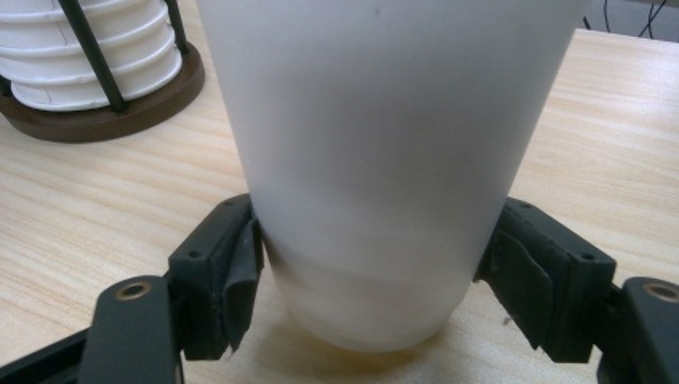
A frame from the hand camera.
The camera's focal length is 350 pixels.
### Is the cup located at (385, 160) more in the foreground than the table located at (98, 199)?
Yes.

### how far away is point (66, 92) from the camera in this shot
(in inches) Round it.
6

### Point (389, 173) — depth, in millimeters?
52

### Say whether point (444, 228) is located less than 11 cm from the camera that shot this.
Yes.

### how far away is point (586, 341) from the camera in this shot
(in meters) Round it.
0.06

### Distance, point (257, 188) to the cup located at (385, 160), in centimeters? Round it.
3

